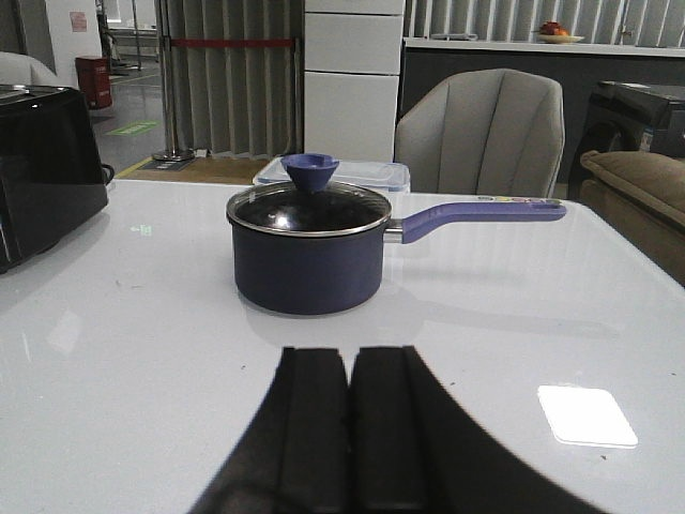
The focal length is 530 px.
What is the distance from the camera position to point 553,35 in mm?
3245

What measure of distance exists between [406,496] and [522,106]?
1.544 meters

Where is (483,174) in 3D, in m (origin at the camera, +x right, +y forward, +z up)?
(0.431, 1.580, 0.211)

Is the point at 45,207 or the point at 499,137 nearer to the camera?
the point at 45,207

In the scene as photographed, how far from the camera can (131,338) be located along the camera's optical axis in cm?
47.6

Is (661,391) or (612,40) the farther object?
(612,40)

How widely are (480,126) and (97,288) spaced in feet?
4.175

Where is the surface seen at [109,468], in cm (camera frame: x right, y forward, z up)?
(-14.7, 34.0, -14.3)

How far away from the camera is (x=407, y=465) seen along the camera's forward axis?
8.4 cm

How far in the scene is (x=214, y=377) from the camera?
428mm

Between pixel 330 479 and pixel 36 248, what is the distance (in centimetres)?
63.0

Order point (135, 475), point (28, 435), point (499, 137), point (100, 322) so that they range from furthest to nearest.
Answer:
point (499, 137) → point (100, 322) → point (28, 435) → point (135, 475)

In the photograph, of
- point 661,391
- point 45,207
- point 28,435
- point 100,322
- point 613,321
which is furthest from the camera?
point 45,207

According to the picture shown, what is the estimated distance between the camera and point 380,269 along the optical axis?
563 millimetres

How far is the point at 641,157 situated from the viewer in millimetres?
1498

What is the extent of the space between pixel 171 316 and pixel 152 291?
6.0 cm

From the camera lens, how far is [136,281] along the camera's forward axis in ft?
1.905

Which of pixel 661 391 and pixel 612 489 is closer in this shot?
pixel 612 489

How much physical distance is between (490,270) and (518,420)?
0.876 feet

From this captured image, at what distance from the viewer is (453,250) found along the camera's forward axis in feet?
2.273

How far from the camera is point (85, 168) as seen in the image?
68.8cm

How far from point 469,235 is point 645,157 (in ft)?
3.385

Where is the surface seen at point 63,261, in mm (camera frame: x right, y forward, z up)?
(-321, 619, -20)
